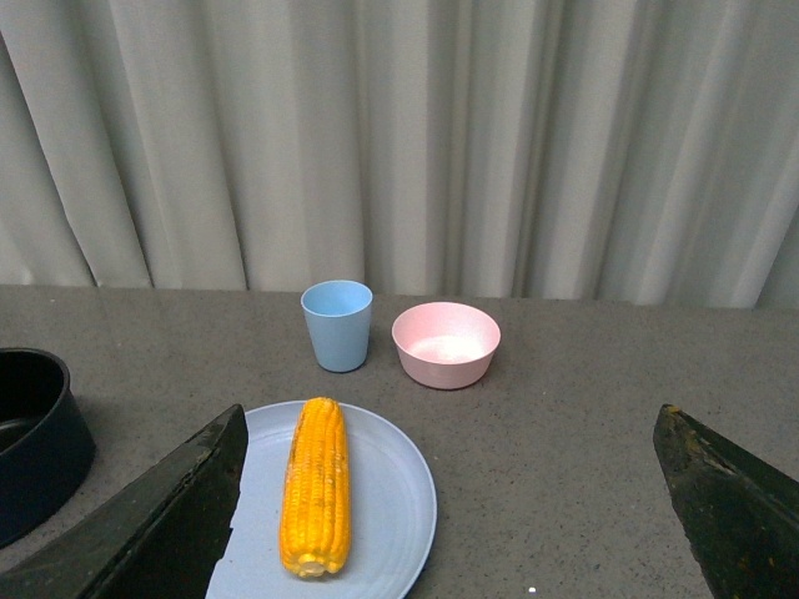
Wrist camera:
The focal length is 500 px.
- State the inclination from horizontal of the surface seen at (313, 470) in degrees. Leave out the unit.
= 3
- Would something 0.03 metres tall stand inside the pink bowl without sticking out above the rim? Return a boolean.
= True
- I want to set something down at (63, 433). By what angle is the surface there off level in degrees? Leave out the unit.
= 89
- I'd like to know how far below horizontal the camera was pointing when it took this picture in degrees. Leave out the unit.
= 30
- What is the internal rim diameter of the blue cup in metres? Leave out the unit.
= 0.08
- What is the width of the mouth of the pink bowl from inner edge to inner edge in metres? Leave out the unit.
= 0.11
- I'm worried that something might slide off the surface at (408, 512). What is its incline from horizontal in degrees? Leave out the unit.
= 22
